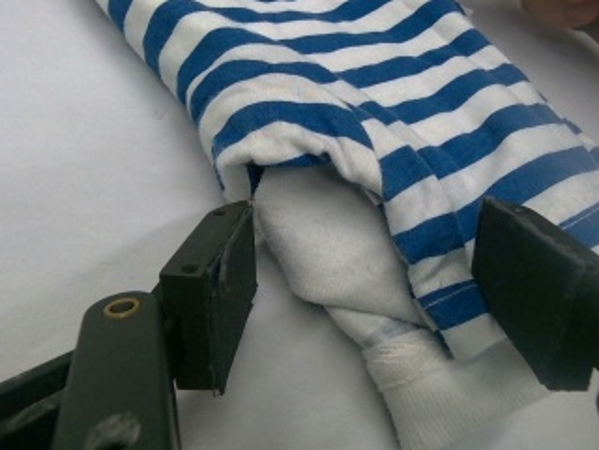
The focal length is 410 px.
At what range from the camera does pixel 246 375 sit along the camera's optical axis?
0.096 metres

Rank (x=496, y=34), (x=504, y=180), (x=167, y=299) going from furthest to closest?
1. (x=496, y=34)
2. (x=504, y=180)
3. (x=167, y=299)

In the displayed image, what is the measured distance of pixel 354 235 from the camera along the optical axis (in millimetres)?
93

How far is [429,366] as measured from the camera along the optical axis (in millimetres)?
87

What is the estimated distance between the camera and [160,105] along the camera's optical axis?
131 mm

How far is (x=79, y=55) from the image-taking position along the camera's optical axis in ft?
0.438

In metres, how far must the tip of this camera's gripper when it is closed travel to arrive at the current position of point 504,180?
0.046

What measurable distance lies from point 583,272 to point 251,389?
0.236 feet

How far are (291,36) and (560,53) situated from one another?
0.545ft

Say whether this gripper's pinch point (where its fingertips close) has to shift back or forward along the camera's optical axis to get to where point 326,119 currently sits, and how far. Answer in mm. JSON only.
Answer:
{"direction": "back", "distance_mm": 21}

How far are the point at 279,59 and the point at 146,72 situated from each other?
57 millimetres

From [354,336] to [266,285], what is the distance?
25 mm

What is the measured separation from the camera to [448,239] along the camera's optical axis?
9.2 cm

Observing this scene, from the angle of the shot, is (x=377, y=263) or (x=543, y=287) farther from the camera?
(x=377, y=263)

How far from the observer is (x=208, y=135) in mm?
94

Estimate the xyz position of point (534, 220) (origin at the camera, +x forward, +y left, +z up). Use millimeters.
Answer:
(77, -46, 1)

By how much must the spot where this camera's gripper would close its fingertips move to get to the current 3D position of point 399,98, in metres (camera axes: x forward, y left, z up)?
(0.025, -0.017, 0.045)

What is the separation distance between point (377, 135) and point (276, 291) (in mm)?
45

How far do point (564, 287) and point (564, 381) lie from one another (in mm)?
16

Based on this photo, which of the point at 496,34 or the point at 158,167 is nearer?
the point at 158,167

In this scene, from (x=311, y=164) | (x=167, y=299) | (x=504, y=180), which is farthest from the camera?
(x=504, y=180)

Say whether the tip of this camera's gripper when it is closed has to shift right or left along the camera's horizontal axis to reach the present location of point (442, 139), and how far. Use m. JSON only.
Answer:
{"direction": "right", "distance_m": 0.029}

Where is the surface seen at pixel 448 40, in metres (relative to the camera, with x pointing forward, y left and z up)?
(0.165, -0.062, 0.077)

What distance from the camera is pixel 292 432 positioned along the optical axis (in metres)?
0.092

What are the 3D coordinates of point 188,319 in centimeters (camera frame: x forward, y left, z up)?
(6.6, 1.8, -1.5)

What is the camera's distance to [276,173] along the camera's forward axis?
0.094 m

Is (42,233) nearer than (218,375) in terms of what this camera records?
No
